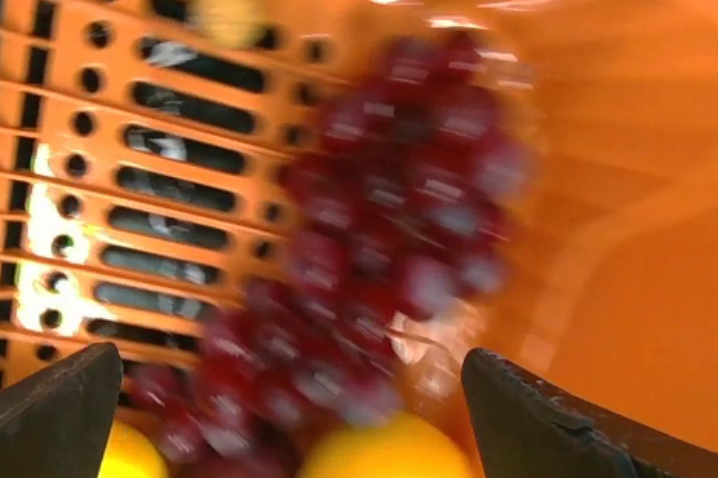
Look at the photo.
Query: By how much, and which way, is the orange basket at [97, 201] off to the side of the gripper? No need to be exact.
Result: 7 centimeters left
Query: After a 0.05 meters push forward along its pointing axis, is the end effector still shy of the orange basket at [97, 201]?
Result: yes
